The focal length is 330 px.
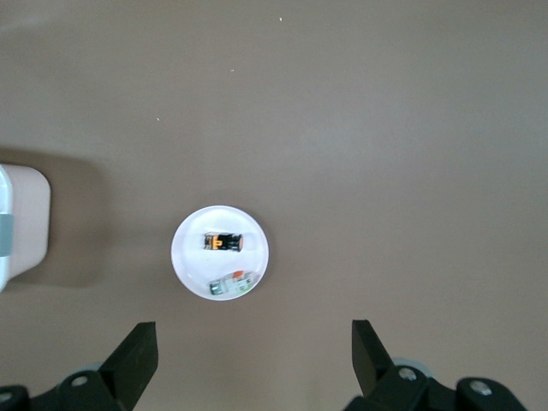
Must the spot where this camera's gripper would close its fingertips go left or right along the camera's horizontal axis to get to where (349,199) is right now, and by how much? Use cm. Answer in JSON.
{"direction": "right", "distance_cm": 15.3}

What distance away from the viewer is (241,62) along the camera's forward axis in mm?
614

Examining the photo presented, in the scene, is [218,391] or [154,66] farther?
[218,391]

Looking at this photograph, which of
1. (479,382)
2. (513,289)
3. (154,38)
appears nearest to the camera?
(479,382)

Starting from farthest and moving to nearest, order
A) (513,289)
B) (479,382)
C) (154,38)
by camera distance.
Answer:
(513,289), (154,38), (479,382)

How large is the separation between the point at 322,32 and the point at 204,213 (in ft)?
1.319

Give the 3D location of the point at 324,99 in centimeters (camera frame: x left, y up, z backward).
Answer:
(-9.0, 20.1, -62.0)

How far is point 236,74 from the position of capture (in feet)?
2.021

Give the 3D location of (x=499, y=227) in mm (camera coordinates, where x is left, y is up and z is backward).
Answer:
(-438, -40, -643)

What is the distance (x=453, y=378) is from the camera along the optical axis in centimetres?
67.3

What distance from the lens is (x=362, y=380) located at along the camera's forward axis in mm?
129

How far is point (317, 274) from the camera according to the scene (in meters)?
0.653

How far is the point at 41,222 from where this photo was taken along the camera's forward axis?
1.997 ft

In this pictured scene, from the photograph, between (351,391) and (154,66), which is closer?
(154,66)

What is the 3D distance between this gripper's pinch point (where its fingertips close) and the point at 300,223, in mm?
484

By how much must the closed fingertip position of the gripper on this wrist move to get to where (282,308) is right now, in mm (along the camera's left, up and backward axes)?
(-25, -143, -496)

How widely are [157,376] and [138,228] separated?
30.8cm

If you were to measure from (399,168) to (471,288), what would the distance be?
0.282m

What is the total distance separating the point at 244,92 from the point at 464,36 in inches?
16.60

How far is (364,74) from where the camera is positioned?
616 millimetres

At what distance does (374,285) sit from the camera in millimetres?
655

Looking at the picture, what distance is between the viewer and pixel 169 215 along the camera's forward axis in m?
0.642

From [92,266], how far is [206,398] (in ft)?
1.166

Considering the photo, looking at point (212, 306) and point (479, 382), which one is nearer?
point (479, 382)

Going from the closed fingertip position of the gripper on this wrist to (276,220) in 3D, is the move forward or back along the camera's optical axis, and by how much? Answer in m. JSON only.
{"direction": "forward", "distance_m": 0.479}

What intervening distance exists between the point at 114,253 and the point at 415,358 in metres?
0.640

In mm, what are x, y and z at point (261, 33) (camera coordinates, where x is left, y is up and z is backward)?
(27, 320, -609)
